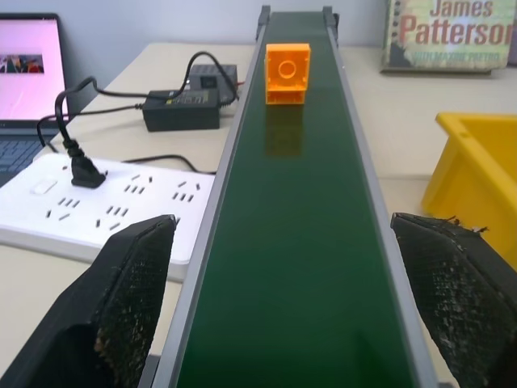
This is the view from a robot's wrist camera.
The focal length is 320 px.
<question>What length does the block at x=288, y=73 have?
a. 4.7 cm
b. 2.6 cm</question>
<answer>a</answer>
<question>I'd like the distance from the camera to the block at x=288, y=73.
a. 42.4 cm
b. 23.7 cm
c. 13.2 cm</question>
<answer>b</answer>
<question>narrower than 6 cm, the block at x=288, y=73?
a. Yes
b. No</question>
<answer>a</answer>
